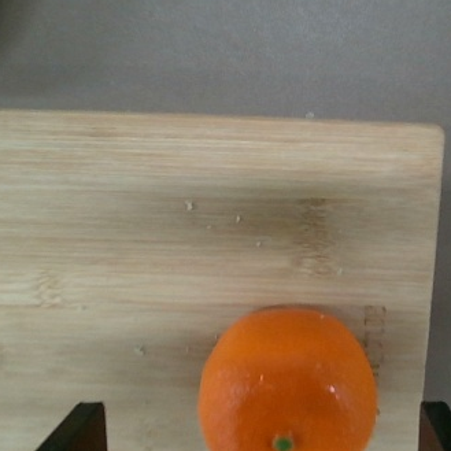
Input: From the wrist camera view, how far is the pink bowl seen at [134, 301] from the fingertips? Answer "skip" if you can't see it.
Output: skip
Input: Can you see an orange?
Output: Yes.
